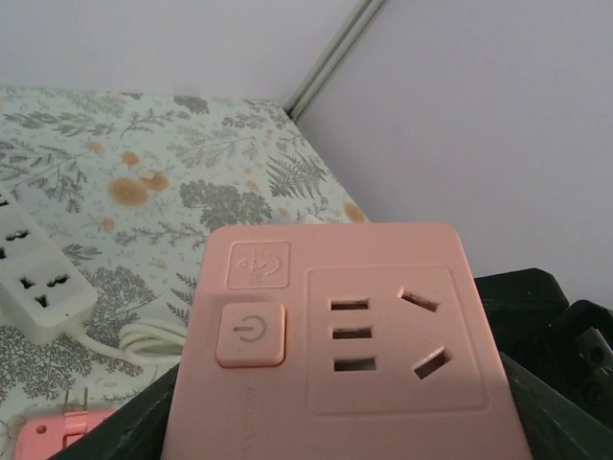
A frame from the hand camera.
What is the distance between the camera and the spot at pixel x=508, y=350?
A: 0.153 m
B: 0.293 m
A

Is the spot at pixel x=331, y=341 or the spot at pixel x=543, y=195 the nearer one?
A: the spot at pixel x=331, y=341
B: the spot at pixel x=543, y=195
A

Which one is farther, camera-wise: the spot at pixel x=151, y=106 or the spot at pixel x=374, y=260?
A: the spot at pixel x=151, y=106
B: the spot at pixel x=374, y=260
A

Could you estimate how much farther the spot at pixel x=608, y=255 is from the camera than the spot at pixel x=58, y=361?
A: 0.512 m
B: 0.144 m
C: 0.220 m
D: 0.336 m
C

